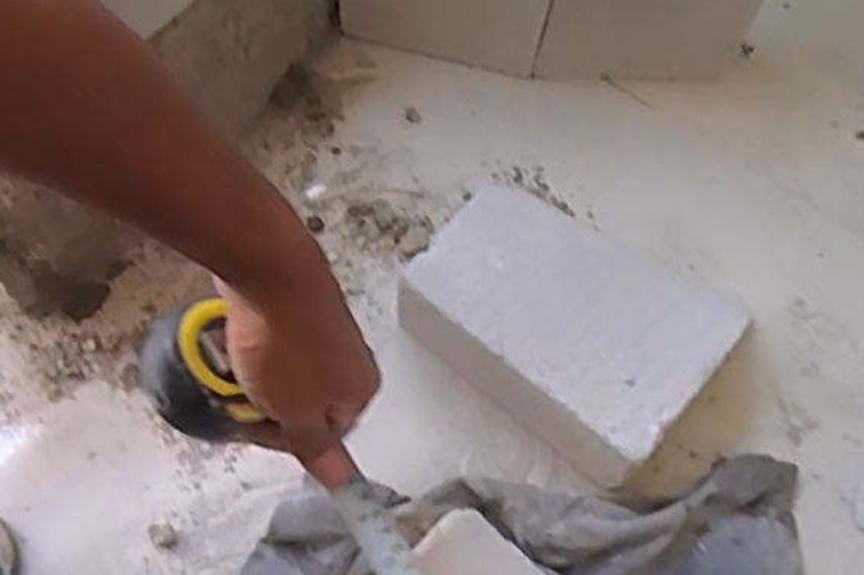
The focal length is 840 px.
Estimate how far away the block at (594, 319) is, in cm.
59.9
